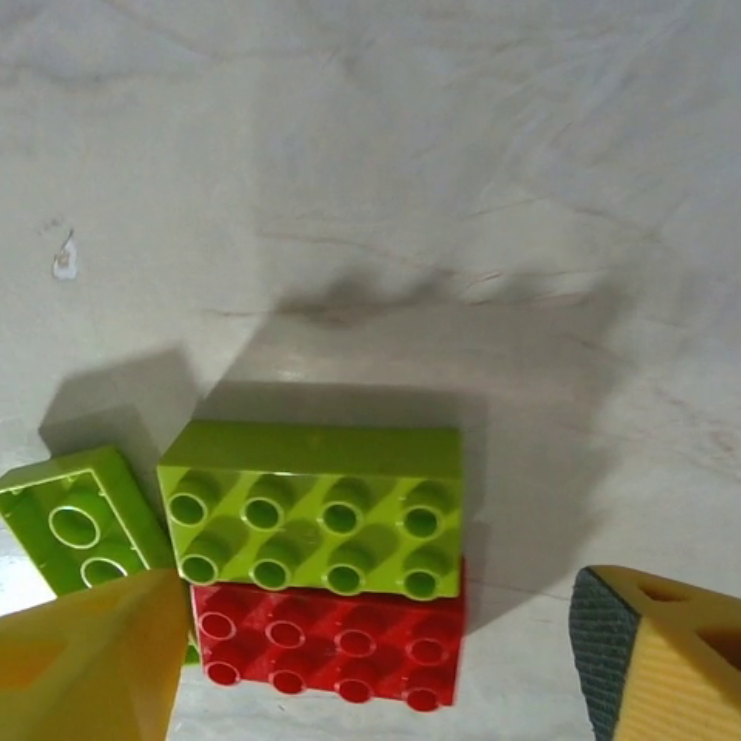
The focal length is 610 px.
Judging by the image, which way, down or up, should the red lego near (362, 647) go to reach the lime green lego near (348, 510)?
Answer: up
Is the lime green lego near (348, 510) more than 7 cm wide from edge to edge?
Answer: no
